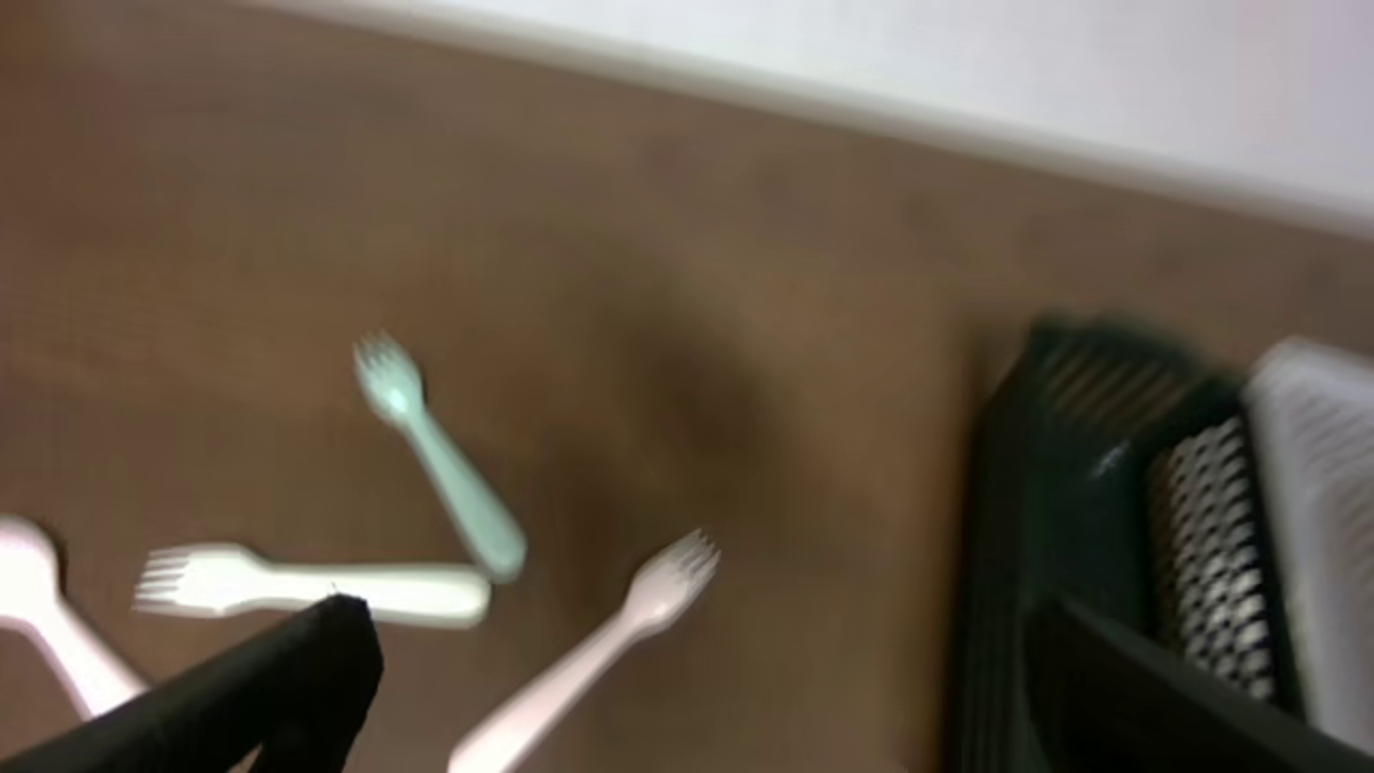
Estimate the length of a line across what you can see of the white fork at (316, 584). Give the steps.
Actual size ≈ 16.1 cm
Edges: (143, 577), (488, 592)
Size in the image = √((488 - 143)² + (592 - 577)²) = 345 px
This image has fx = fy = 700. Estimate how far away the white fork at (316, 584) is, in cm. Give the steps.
Depth = focal length · actual size / size in the image = 700 · 16.1 / 345 = 32.7 cm
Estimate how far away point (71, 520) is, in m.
0.33
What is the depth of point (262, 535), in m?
0.34
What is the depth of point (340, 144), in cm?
47.4
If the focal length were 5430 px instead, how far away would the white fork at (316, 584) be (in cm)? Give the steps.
Depth = focal length · actual size / size in the image = 5430 · 16.1 / 345 = 253.4 cm
